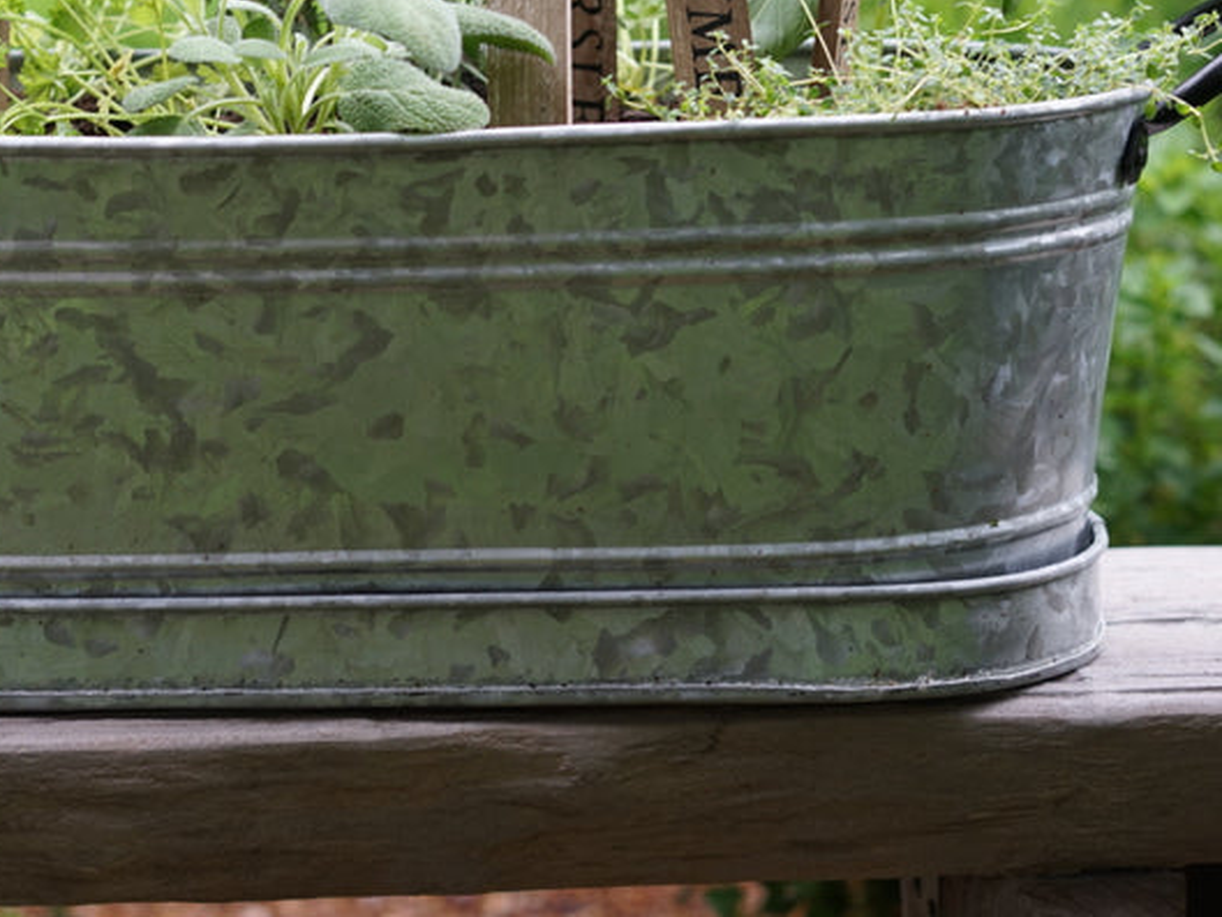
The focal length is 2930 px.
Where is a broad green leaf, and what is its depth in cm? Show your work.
Location: (405, 100)
Edge pixels: (343, 88), (488, 116)
Span in pixels = √((488 − 343)² + (116 − 88)²) = 148 px
Actual span ≈ 3.9 cm
Distance = focal length × actual span / span in pixels = 2930 × 3.9 / 148 = 77.2 cm
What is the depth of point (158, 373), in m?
0.785
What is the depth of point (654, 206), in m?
0.775
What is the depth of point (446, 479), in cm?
79.1
